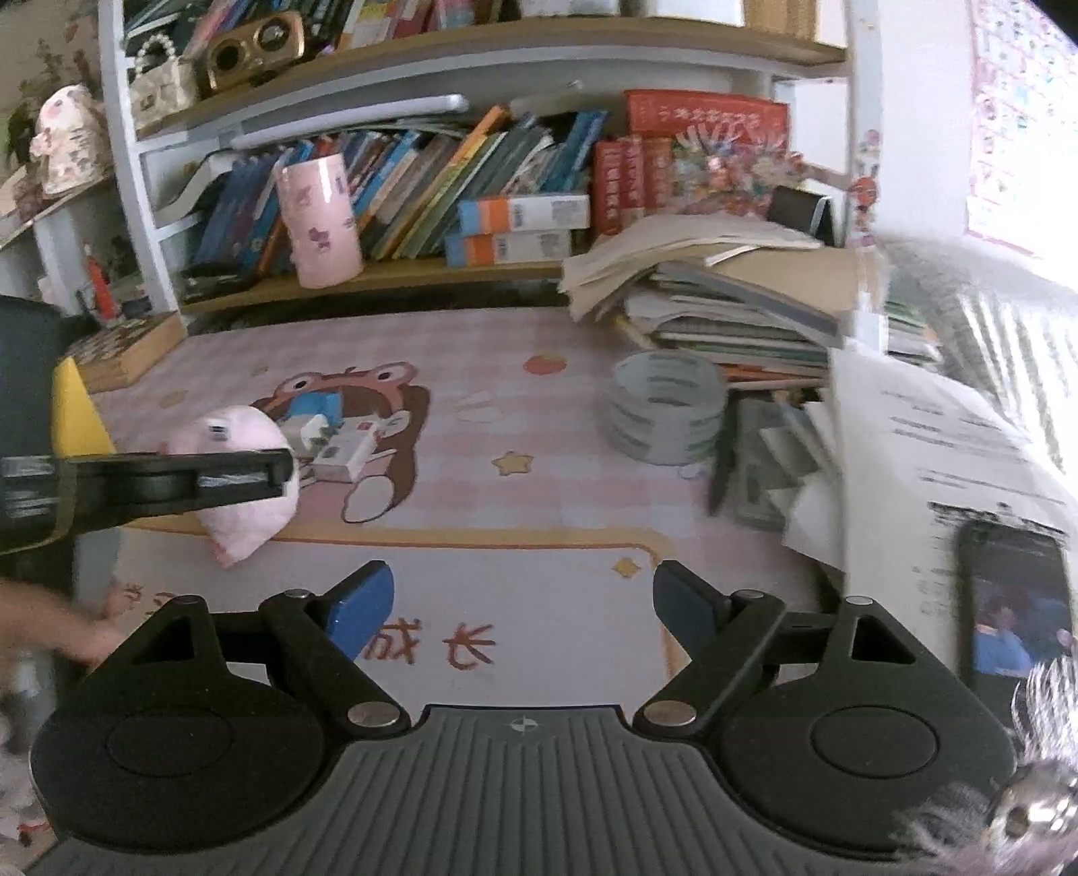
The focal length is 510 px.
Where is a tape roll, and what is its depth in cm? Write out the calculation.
Location: (638, 415)
Edges: (604, 393), (721, 420)
Span in the image = sqrt((721 - 604)^2 + (420 - 393)^2) = 120 px
Real span ≈ 7.9 cm
Depth = focal length * real span / span in the image = 510 * 7.9 / 120 = 33.6 cm
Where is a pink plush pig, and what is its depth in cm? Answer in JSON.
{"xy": [237, 530], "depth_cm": 24.0}
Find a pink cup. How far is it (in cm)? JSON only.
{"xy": [316, 205], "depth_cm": 51.1}
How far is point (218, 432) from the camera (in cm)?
22.8
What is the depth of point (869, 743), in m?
0.042
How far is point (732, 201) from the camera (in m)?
0.483
